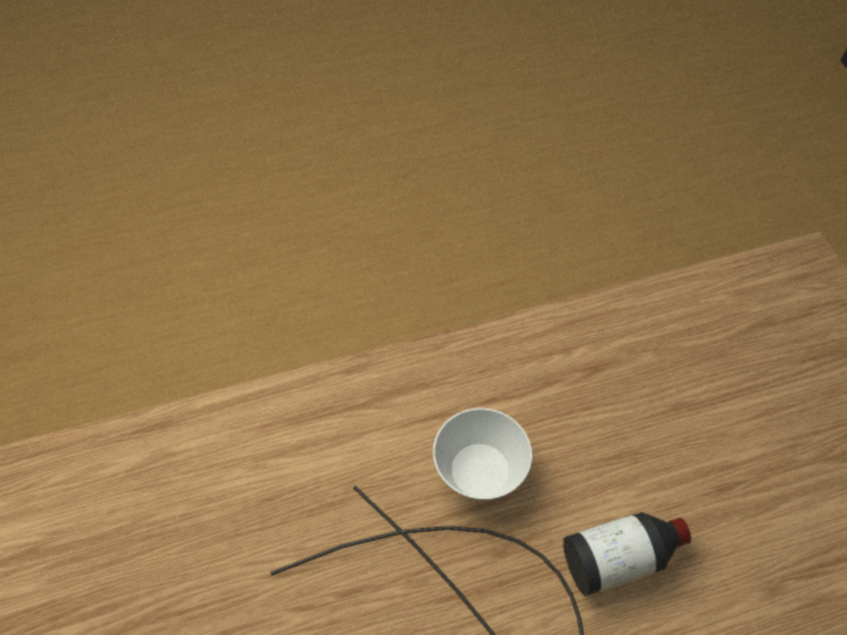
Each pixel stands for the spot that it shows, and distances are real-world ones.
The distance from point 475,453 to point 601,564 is 20.6 centimetres.
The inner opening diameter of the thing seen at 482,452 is 11.1 centimetres.
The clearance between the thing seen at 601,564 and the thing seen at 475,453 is 7.5 centimetres.
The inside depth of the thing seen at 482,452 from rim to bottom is 5.2 centimetres.
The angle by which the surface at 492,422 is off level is 69 degrees.
